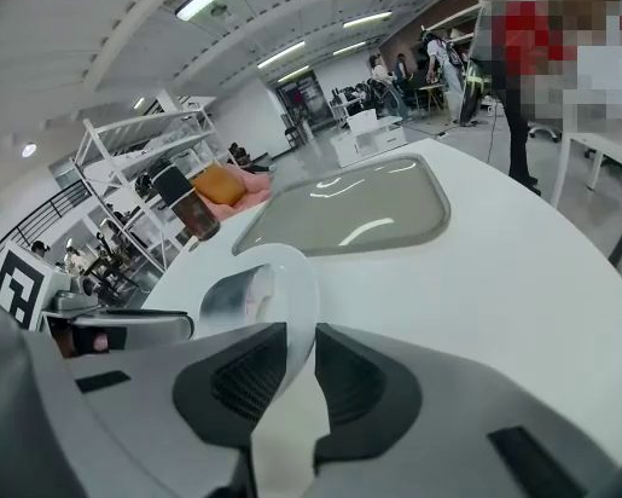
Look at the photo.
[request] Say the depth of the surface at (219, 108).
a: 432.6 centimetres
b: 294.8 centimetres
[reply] a: 432.6 centimetres
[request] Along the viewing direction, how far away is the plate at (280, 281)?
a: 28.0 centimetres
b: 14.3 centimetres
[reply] b: 14.3 centimetres
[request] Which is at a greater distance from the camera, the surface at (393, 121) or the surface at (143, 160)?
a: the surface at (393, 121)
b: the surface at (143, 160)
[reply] a: the surface at (393, 121)
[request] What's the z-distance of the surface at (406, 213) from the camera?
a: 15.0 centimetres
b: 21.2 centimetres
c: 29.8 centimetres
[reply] b: 21.2 centimetres
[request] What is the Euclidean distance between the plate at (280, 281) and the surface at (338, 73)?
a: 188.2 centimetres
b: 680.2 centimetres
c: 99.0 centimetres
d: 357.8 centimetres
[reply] b: 680.2 centimetres
